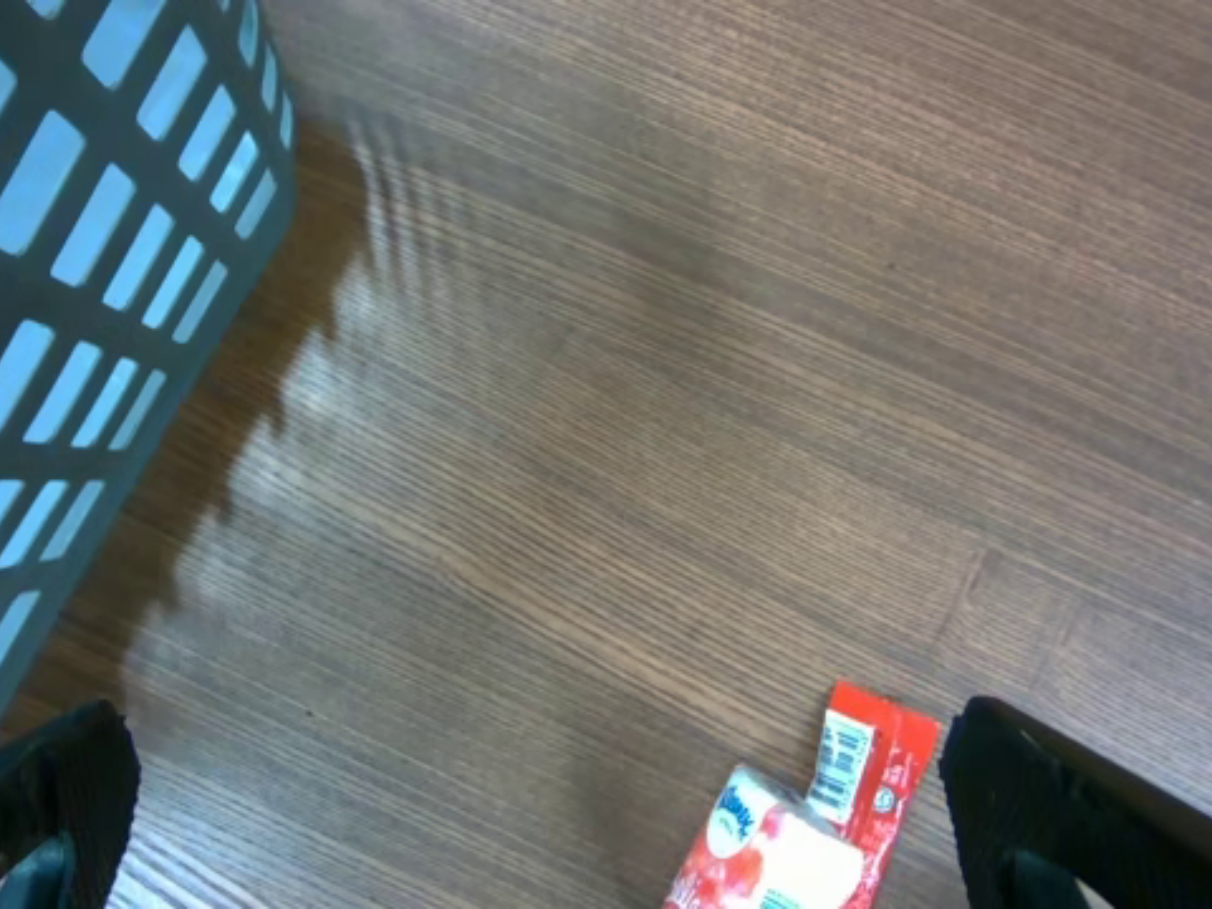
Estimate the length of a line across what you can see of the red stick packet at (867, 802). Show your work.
True size ≈ 3.0 cm
Endpoints: (813, 781), (902, 817)
Apparent size = √((902 - 813)² + (817 - 781)²) = 96 px
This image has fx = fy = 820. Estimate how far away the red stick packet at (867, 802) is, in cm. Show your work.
Distance = focal length · true size / apparent size = 820 · 3.0 / 96 = 25.6 cm
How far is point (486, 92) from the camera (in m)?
0.301
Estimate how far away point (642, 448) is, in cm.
28.7
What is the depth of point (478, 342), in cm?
29.2
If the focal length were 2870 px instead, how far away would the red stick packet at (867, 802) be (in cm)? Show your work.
Distance = focal length · true size / apparent size = 2870 · 3.0 / 96 = 89.7 cm
